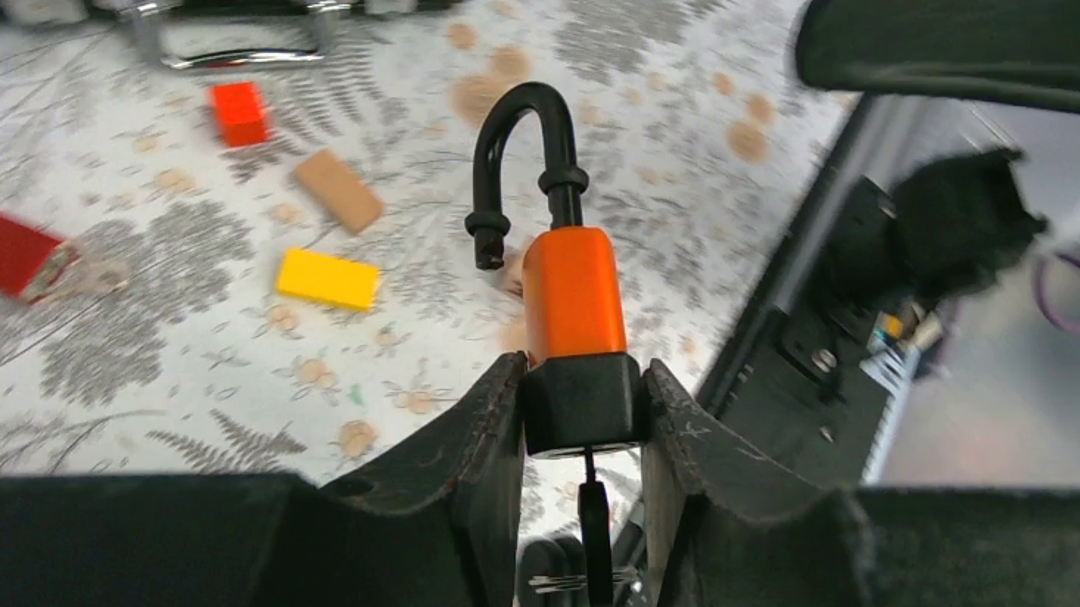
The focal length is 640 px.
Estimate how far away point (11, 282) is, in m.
0.29
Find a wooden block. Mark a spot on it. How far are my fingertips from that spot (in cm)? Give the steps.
Where the fingertips would meet: at (582, 371), depth ~ 14.9 cm
Wooden block: at (330, 181), depth ~ 36.7 cm
Forward = object depth - fingertip depth = 36.7 - 14.9 = 21.8 cm
Right of the fingertips ~ -15.0 cm
Down from the fingertips ~ -8.2 cm
Total distance = sqrt(forward**2 + right**2 + down**2) = sqrt(21.8**2 + (-15.0)**2 + (-8.2)**2) = 27.7 cm
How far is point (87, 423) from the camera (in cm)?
29.6
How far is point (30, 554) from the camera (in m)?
0.03
